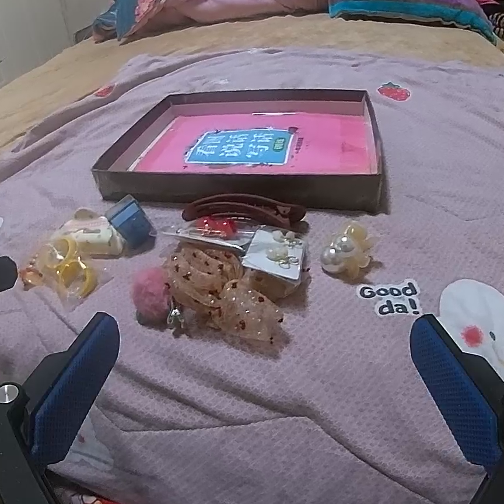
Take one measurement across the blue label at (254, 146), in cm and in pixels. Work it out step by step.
Actual size ≈ 12.3 cm
Edges: (194, 145), (290, 147)
Size in the image = sqrt((290 - 194)^2 + (147 - 145)^2) = 96 px
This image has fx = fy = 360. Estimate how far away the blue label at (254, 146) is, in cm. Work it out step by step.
Distance from the camera = focal length * actual size / size in the image = 360 * 12.3 / 96 = 46.1 cm
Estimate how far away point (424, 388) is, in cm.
19.3
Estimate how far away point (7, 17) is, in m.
1.77
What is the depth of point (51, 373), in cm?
7.6
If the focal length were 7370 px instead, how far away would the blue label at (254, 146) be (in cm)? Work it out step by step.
Distance from the camera = focal length * actual size / size in the image = 7370 * 12.3 / 96 = 944.3 cm
